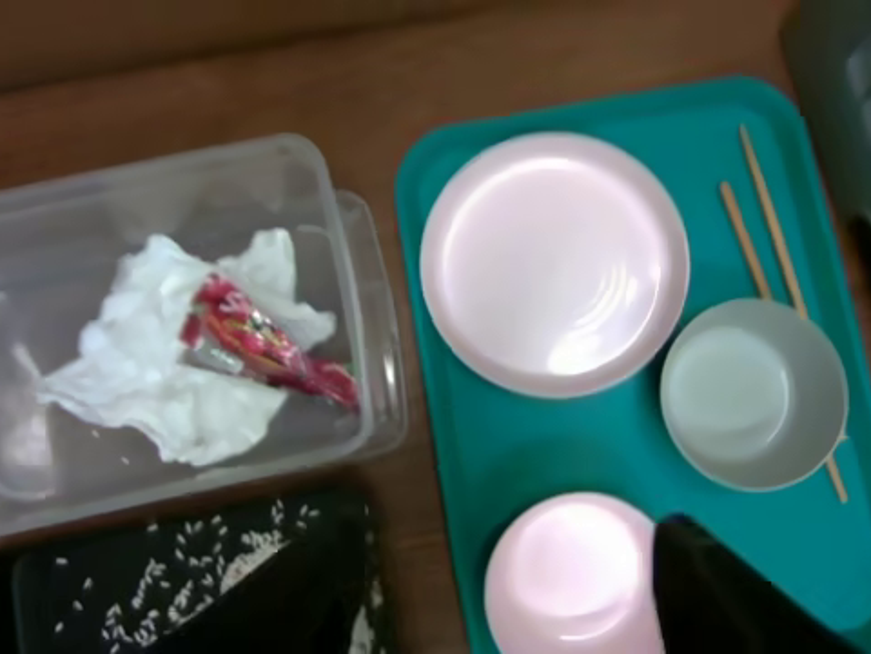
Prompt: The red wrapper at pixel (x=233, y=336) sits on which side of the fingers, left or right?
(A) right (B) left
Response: (B)

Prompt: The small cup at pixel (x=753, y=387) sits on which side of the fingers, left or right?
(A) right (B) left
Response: (A)

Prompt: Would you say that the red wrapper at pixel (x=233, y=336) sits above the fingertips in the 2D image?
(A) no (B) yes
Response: (B)

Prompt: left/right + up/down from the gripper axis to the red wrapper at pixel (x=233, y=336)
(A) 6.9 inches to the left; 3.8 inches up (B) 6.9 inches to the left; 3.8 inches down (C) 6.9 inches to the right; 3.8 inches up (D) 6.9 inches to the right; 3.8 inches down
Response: (B)

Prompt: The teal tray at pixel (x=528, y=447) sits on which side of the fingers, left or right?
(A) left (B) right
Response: (B)

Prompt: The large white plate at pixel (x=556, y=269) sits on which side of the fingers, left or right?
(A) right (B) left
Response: (A)

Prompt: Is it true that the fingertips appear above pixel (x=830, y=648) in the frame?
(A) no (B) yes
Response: (B)

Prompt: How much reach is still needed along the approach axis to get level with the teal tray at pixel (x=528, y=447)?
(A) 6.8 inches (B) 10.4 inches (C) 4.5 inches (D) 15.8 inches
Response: (B)

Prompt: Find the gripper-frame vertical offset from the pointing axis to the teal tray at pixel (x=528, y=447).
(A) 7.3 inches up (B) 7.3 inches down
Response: (B)

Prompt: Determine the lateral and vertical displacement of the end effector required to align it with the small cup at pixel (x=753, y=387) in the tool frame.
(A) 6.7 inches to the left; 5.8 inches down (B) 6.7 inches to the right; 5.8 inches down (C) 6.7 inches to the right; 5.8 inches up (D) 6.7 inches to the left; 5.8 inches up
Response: (B)

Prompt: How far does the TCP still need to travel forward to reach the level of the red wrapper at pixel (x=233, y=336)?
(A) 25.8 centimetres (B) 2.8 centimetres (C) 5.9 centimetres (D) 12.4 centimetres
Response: (A)

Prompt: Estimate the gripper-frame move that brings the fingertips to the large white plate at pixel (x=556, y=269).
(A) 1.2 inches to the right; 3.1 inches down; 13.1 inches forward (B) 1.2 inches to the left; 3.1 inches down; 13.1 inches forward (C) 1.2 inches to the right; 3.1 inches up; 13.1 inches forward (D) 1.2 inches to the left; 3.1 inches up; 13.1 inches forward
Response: (A)

